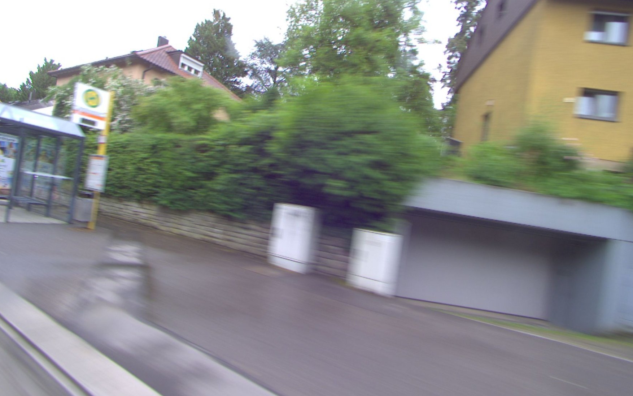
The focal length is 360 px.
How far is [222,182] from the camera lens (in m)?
8.70

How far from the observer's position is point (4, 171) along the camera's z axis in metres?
11.7

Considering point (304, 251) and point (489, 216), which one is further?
point (489, 216)

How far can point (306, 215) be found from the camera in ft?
23.6

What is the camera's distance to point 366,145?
618 centimetres

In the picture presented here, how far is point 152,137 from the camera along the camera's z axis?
10.7 m

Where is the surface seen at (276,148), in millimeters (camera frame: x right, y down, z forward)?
(-826, -986, 7396)

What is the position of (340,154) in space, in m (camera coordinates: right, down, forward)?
(0.42, -0.74, 6.39)

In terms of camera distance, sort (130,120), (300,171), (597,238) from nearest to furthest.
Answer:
1. (300,171)
2. (597,238)
3. (130,120)

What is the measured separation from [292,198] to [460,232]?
4.78 metres

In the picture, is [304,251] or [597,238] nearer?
[304,251]

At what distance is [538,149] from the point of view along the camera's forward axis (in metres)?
8.81

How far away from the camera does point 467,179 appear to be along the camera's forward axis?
9217mm

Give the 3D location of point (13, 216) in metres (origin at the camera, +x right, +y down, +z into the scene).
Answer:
(-8.29, 0.50, 9.61)

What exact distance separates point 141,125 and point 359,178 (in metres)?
11.1

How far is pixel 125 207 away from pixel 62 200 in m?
4.81

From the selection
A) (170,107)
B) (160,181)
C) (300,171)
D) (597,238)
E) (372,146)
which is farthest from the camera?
(170,107)

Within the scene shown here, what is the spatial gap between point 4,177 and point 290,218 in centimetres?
1081

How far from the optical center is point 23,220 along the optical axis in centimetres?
928

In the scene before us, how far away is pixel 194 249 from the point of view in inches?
318

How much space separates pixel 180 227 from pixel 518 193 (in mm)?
8688

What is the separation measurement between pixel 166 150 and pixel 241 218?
3.61 meters

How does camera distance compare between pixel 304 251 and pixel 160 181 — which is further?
pixel 160 181
